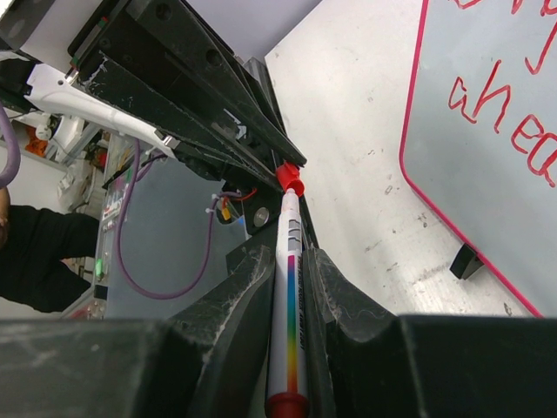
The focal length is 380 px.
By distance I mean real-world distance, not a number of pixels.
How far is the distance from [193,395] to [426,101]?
328mm

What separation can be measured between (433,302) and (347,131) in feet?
0.833

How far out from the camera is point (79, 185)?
2.696 metres

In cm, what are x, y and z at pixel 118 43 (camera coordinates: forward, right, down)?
(18.6, -7.8, -8.1)

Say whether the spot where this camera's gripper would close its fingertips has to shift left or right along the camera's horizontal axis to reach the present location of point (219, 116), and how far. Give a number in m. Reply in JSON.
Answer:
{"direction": "left", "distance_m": 0.037}

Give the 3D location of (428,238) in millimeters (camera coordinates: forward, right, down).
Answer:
(368, 149, 29)

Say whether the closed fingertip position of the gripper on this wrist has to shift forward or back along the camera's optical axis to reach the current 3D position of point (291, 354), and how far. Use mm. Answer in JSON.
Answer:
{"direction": "back", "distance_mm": 53}

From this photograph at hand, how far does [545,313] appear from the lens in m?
0.251

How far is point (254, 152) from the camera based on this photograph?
0.235m

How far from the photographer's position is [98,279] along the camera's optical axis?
2.737ft

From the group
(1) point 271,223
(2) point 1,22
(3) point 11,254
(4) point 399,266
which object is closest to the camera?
(2) point 1,22

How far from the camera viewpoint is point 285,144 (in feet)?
0.721

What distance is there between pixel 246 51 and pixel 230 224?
14.47 inches

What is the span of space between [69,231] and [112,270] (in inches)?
40.93

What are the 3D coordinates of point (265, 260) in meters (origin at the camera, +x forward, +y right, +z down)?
(0.122, -0.004, 0.017)

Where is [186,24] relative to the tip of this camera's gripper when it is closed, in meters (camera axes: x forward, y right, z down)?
(0.038, -0.049, -0.109)

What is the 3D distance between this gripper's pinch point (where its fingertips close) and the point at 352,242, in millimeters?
293

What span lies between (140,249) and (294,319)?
2.414 ft

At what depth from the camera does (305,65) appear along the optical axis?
2.050 ft

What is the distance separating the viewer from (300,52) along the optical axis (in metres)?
0.649

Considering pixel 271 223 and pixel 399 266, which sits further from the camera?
pixel 271 223

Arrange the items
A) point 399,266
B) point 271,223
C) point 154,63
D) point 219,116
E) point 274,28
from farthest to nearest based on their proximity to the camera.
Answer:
point 274,28 → point 271,223 → point 399,266 → point 219,116 → point 154,63

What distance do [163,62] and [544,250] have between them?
26.0cm

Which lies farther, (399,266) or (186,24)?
(399,266)

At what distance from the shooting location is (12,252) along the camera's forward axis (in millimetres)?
1561

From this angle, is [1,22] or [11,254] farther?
[11,254]

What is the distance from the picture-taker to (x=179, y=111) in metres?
0.205
